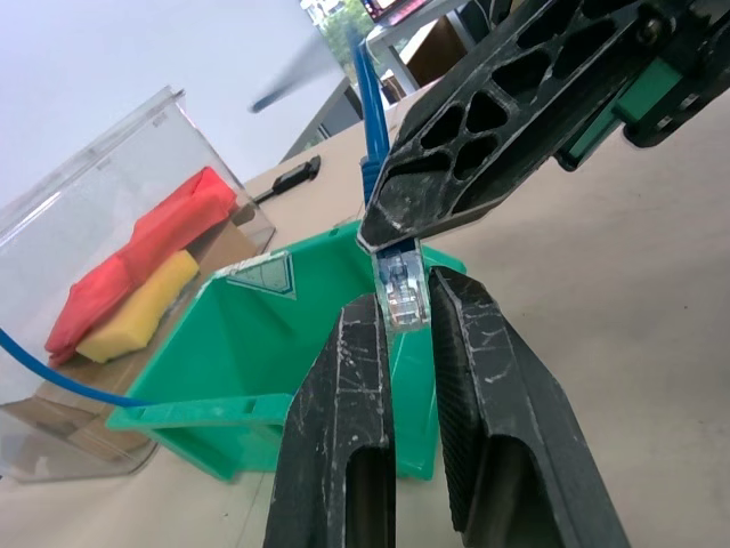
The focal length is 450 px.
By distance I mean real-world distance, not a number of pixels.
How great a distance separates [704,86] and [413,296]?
0.076 m

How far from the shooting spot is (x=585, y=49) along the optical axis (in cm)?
8.7

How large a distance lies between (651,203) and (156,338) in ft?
1.206

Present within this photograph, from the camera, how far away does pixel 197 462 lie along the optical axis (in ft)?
0.883

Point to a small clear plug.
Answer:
(400, 290)

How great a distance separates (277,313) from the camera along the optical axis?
31.1cm

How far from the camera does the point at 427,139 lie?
95mm

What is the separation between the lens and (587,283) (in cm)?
21.8

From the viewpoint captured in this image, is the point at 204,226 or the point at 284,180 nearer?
the point at 204,226

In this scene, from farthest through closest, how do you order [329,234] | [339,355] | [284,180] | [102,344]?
1. [284,180]
2. [102,344]
3. [329,234]
4. [339,355]

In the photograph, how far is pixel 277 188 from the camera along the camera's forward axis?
62.3cm

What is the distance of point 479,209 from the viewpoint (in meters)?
0.095

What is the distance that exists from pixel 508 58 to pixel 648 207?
0.184 m

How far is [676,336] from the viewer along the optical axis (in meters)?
0.175

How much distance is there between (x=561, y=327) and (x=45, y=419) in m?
0.370

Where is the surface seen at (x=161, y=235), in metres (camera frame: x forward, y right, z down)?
(0.415, -0.189, -0.037)

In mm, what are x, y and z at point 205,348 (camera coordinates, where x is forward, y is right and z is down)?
(299, -106, 49)

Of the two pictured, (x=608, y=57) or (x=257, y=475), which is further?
(x=257, y=475)
